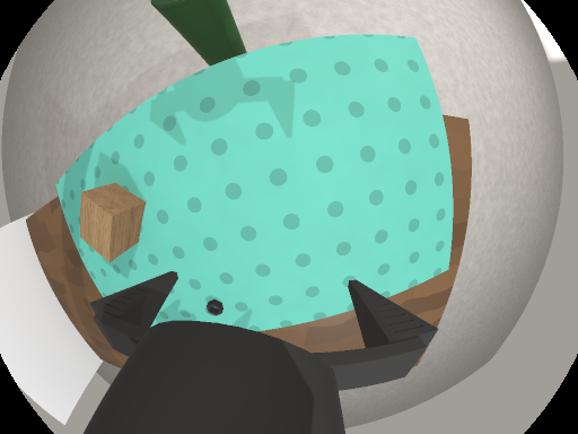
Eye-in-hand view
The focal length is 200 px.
**Question:** Suppose you drive the end effector forward by 2 in. Would you still come up short of point <397, 87>? True or false?
**Answer:** True.

**Question:** Suppose you drive the end effector forward by 0.88 in. Would you still come up short of the block? True or false?
**Answer:** True.

**Question:** Suppose you drive the end effector forward by 5 in. Would you still come up short of the nut? True or false?
**Answer:** False.

**Question:** Suppose you drive the end effector forward by 3 in. Would you still come up short of point <241, 258>? True or false?
**Answer:** True.

